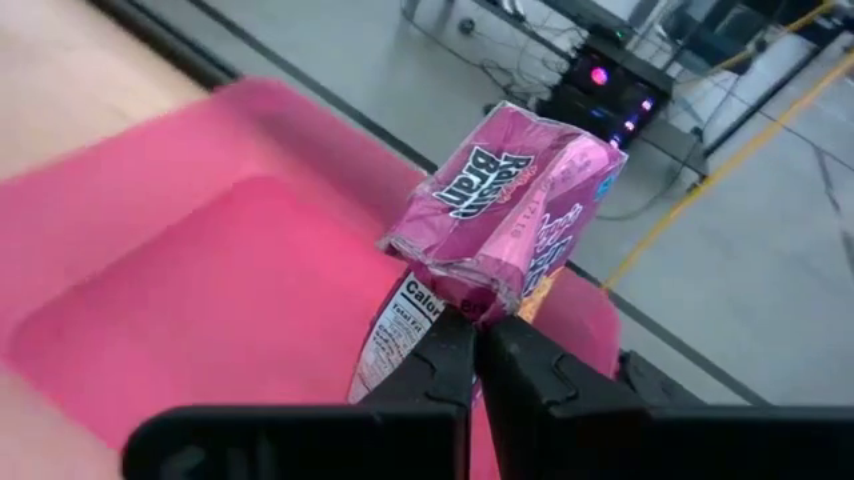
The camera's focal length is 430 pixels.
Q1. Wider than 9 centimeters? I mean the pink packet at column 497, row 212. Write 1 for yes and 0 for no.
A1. 0

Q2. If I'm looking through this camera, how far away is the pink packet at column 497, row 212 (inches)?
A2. 3.9

